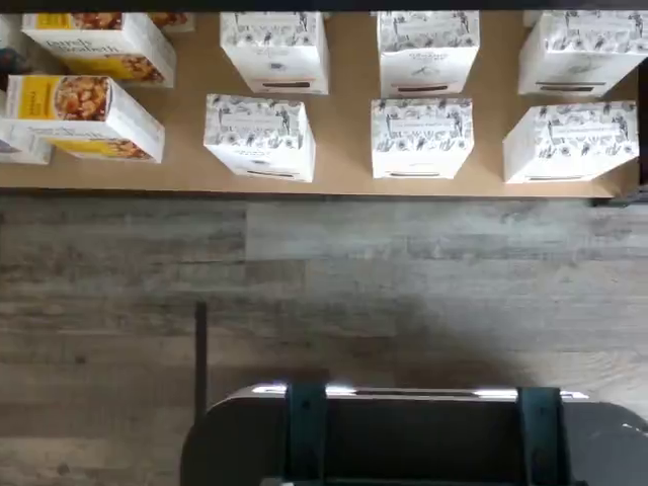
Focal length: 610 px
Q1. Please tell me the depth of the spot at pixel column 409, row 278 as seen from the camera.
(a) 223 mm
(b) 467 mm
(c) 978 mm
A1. (c)

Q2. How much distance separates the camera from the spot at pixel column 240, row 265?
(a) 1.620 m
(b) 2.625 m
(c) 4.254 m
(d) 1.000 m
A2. (d)

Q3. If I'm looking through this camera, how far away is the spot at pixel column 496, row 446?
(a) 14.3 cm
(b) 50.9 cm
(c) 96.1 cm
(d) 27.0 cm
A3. (b)

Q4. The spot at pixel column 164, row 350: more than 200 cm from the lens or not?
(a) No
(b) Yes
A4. (a)

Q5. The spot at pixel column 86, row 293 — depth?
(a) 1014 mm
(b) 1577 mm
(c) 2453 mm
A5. (a)

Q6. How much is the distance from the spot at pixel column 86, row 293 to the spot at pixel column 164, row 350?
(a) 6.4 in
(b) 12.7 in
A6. (a)

